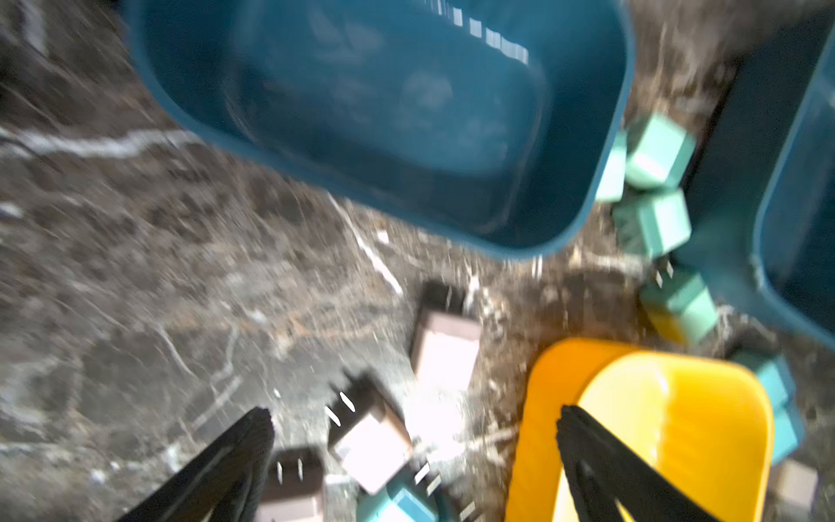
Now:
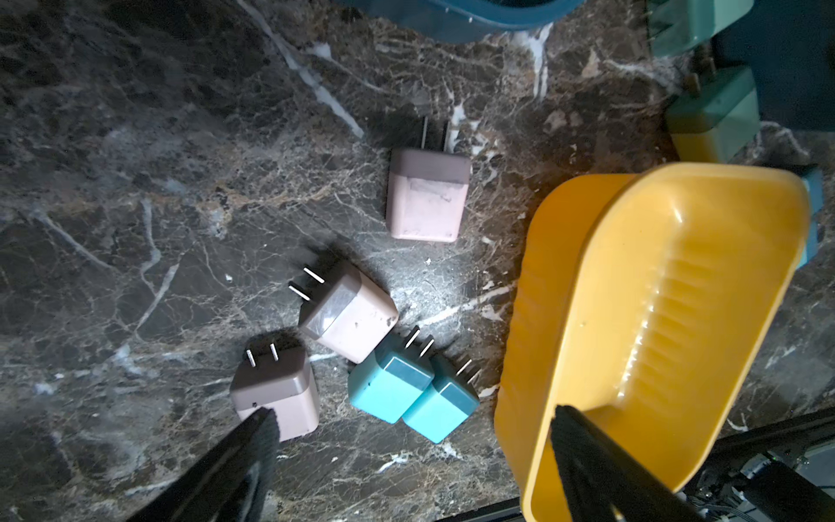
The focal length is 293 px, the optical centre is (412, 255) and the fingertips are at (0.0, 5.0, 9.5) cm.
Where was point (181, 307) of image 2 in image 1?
[232, 413]
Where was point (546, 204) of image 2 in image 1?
[543, 359]
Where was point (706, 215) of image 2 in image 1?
[686, 393]
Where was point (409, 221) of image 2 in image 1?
[430, 365]
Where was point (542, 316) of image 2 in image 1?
[539, 470]
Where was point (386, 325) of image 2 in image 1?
[401, 458]
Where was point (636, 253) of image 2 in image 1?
[628, 414]
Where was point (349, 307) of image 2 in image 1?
[372, 436]
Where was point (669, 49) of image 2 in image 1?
[635, 252]
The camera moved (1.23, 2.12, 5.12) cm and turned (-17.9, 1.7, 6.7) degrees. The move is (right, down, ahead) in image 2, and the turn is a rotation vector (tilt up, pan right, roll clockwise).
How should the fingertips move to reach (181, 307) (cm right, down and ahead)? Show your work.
Same point in image 1: (232, 413)
Lens distortion: small
Corrected for the turn = (232, 413) rotated by (17.9, -1.7, -6.7) degrees = (254, 328)
Shift in x = 254 - 181 = 73 px
Pixels from centre = 254 - 412 = -158 px
Depth = (focal length * move right - pixels from centre * move ahead) / shift = (293 * 1.23 - (-158) * 5.12) / 73 = (360.39 - (-808.96)) / 73 = 1169.35 / 73 = 16.0 cm
Right of the camera = (x - centre x) * depth / focal length = (181 - 412) * 16.0 / 293 = -12.6 cm
Down from the camera = (y - centre y) * depth / focal length = (307 - 255) * 16.0 / 293 = 2.8 cm
Offset = (right, down, depth) - fingertips = (-12.6, 2.8, 16.0) - (0.0, 5.0, 9.5) = (-12.6, -2.2, 6.5) cm
Between the fingers? no
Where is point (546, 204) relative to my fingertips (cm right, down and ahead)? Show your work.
Same point in image 1: (543, 359)
Lens distortion: small, but non-square pixels can throw off triangulation
Estimated depth: about 19.1 cm
Right of the camera: about 8.7 cm
Down from the camera: about -3.1 cm
Offset = (right, down, depth) - fingertips = (8.7, -3.1, 19.1) - (0.0, 5.0, 9.5) = (8.7, -8.1, 9.6) cm
Between the fingers? no
